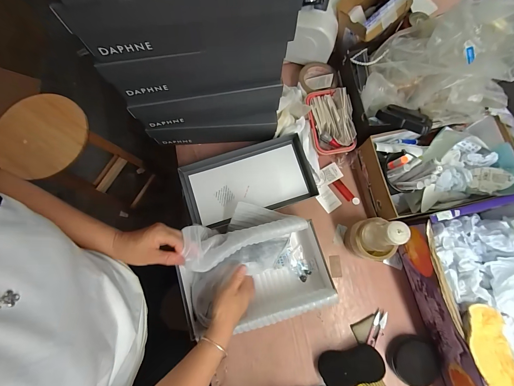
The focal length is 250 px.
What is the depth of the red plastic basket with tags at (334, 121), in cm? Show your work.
Edges: (326, 89), (337, 154)
Real size ≈ 16.2 cm
Apparent size = √((337 − 326)² + (154 − 89)²) = 66 px
Depth = focal length × real size / apparent size = 250 × 16.2 / 66 = 61.4 cm
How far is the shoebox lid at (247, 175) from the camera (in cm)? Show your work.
Edges: (186, 202), (308, 163)
Real size ≈ 31.6 cm
Apparent size = √((308 − 186)² + (202 − 163)²) = 128 px
Depth = focal length × real size / apparent size = 250 × 31.6 / 128 = 61.7 cm
